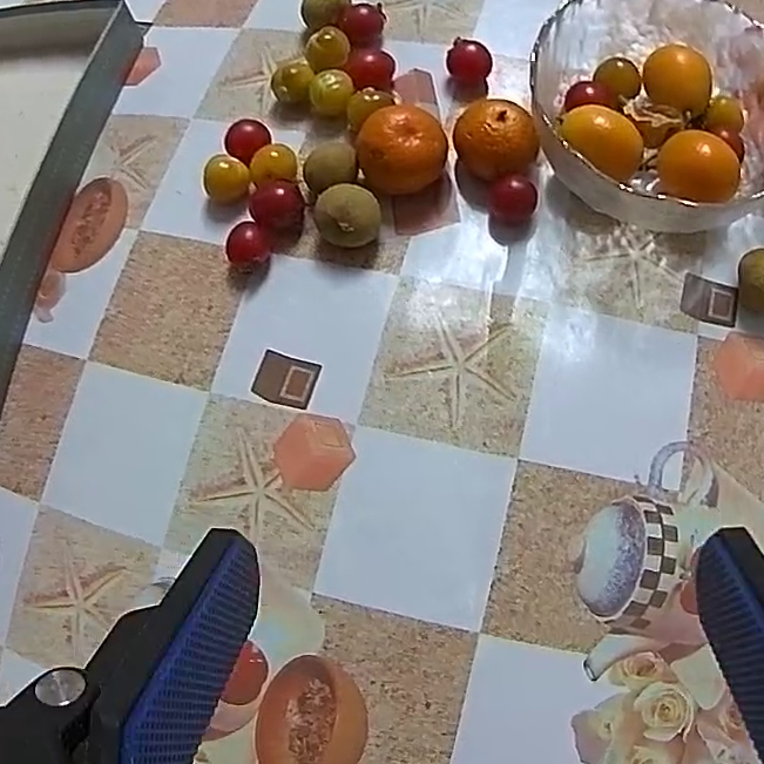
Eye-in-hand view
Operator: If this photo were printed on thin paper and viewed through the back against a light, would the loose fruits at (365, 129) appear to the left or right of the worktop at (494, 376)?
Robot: Right
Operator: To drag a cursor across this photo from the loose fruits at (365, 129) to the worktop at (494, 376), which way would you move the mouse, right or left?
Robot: Right
